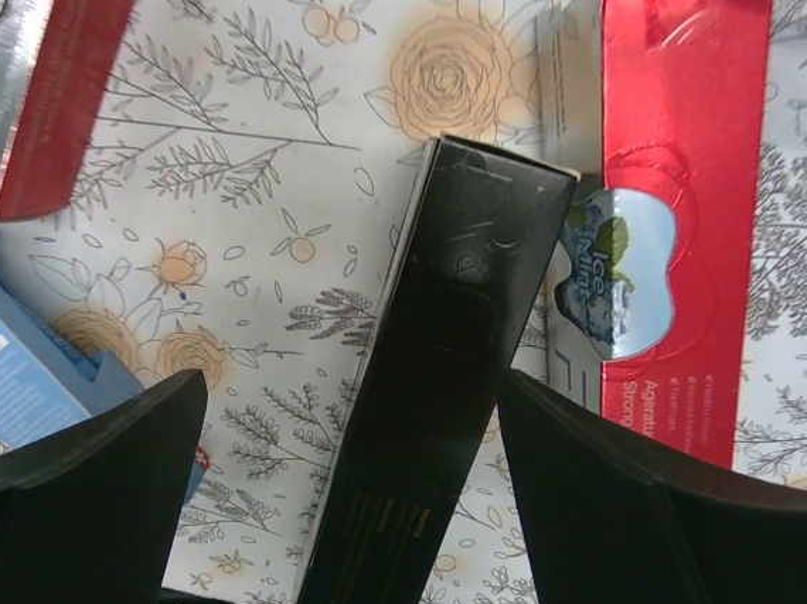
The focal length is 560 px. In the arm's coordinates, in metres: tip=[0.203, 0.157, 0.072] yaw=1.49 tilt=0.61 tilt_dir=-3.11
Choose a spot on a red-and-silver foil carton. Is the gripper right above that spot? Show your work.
Red-and-silver foil carton: pixel (654, 57)
Spot straight below the gripper: (364, 317)
Error right in the picture ~ 0.076 m
Error up in the picture ~ 0.083 m
Picture right, in the arm's axes = (cos(yaw), sin(yaw)) = (cos(1.49), sin(1.49)) = (0.081, 0.997)
Picture up, in the arm's axes = (-sin(yaw), cos(yaw)) = (-0.997, 0.081)
Move = error right * picture right + error up * picture up = 0.076 * (0.081, 0.997) + 0.083 * (-0.997, 0.081) = (-0.077, 0.082) m
Target = tip + move = (0.203, 0.157) + (-0.077, 0.082) = (0.126, 0.239) m
Distance to move = sqrt((-0.077)**2 + 0.082**2) = 0.112 m
Lined up (within 0.02 m)? 0.112 >= 0.02, so no
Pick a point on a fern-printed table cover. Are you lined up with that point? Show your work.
Fern-printed table cover: pixel (222, 241)
Spot straight below the gripper: (364, 317)
Error right in the picture ~ -0.053 m
Error up in the picture ~ 0.029 m
Picture right, in the arm's axes = (cos(yaw), sin(yaw)) = (cos(1.49), sin(1.49)) = (0.081, 0.997)
Picture up, in the arm's axes = (-sin(yaw), cos(yaw)) = (-0.997, 0.081)
Move = error right * picture right + error up * picture up = -0.053 * (0.081, 0.997) + 0.029 * (-0.997, 0.081) = (-0.033, -0.050) m
Target = tip + move = (0.203, 0.157) + (-0.033, -0.050) = (0.170, 0.107) m
Distance to move = sqrt((-0.033)**2 + (-0.050)**2) = 0.060 m
Lined up (within 0.02 m)? 0.060 >= 0.02, so no
